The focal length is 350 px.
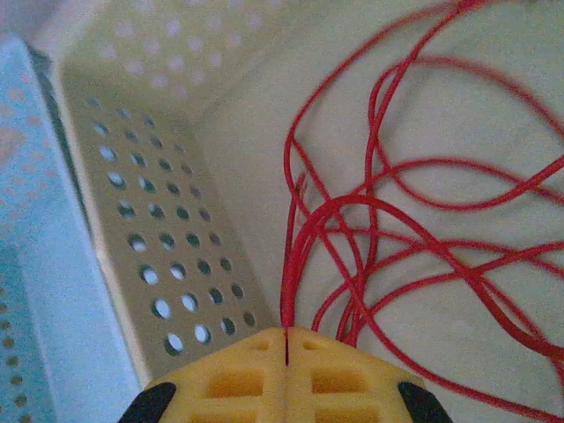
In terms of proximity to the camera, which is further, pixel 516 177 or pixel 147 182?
pixel 147 182

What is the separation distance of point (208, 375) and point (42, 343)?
28.9 cm

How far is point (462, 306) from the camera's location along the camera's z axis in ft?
0.47

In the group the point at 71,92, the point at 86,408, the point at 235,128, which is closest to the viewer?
the point at 71,92

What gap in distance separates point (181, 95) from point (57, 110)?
0.217 feet

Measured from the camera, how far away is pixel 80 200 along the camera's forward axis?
0.14m

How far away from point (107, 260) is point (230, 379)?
0.267 ft

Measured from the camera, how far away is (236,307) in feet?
0.55

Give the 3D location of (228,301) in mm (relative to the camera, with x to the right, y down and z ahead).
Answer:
(-25, 41, 164)

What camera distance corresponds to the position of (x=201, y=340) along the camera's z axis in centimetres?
14.0

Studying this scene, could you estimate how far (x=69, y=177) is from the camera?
0.474 feet

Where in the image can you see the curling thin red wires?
(288, 255)

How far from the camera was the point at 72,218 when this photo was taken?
273 millimetres

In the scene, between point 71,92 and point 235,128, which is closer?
point 71,92

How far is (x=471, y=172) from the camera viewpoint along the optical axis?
14.6 cm

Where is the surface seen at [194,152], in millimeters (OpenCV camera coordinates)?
(-53, -38, 210)

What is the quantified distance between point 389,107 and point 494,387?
128mm

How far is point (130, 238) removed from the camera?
141mm
